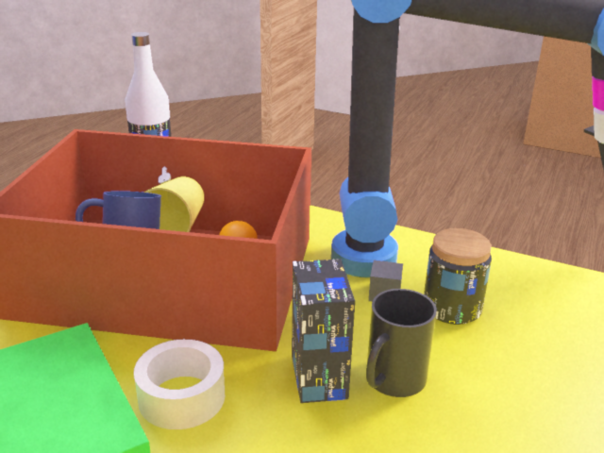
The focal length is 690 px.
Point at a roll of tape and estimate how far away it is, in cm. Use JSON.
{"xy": [184, 401], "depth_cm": 79.1}
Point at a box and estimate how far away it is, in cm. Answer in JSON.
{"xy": [322, 329], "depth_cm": 79.7}
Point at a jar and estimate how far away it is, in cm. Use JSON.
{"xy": [458, 275], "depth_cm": 94.4}
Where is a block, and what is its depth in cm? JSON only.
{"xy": [384, 277], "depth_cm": 101.1}
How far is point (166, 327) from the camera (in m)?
0.943
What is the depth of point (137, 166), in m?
1.165
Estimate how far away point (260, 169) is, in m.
1.132
